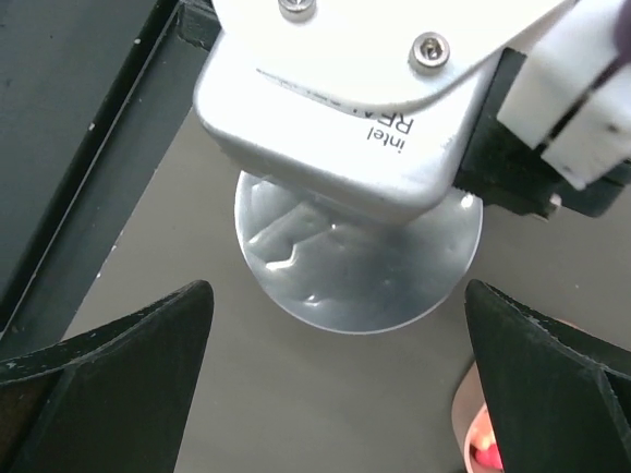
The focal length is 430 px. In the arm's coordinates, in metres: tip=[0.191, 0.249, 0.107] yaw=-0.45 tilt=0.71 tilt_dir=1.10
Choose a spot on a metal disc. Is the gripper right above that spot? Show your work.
Metal disc: pixel (347, 274)
Spot straight below the gripper: (337, 294)
Offset right in the picture ≈ 0.003 m
Offset up in the picture ≈ 0.008 m
Picture right, in the arm's axes = (cos(yaw), sin(yaw)) = (cos(-0.45), sin(-0.45)) = (0.900, -0.435)
Picture up, in the arm's axes = (-sin(yaw), cos(yaw)) = (0.435, 0.900)
Move = offset right × picture right + offset up × picture up = 0.003 × (0.900, -0.435) + 0.008 × (0.435, 0.900) = (0.006, 0.006) m
Target = tip + move = (0.191, 0.249) + (0.006, 0.006) = (0.197, 0.255) m
Length of the move = √(0.006² + 0.006²) = 0.008 m
Lined up (within 0.02 m)? 0.008 < 0.02, so yes
